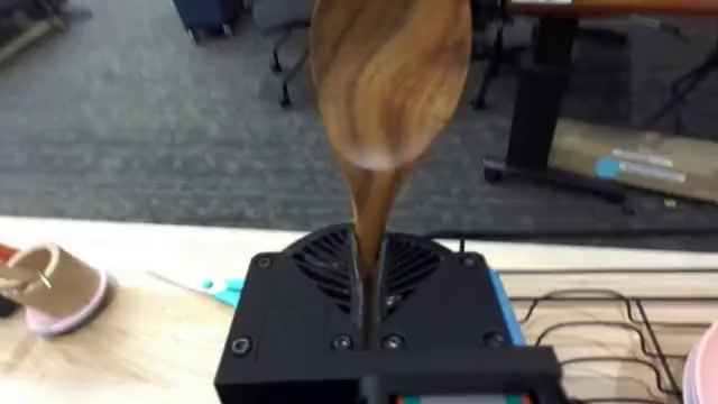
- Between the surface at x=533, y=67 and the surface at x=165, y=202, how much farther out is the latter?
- 0.56 metres.
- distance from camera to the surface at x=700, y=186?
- 1.47 metres.
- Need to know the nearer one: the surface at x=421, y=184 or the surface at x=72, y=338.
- The surface at x=72, y=338.
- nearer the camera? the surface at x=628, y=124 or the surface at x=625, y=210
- The surface at x=625, y=210.
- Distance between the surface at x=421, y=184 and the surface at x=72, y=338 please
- 1.46 metres.
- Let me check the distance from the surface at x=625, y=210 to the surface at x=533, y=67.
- 0.67 metres.
